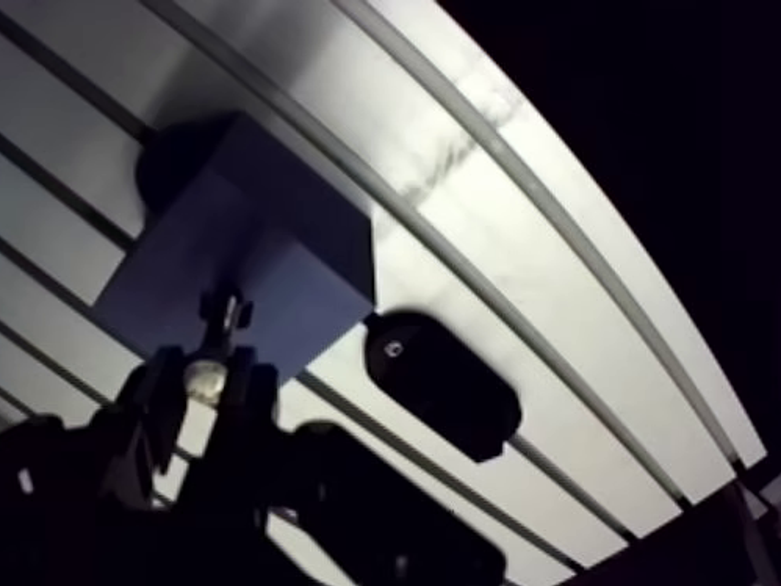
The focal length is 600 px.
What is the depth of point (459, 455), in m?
0.340
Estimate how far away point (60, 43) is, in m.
0.222
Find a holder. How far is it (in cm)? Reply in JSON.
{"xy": [443, 384], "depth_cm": 28.6}
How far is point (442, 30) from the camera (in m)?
0.214
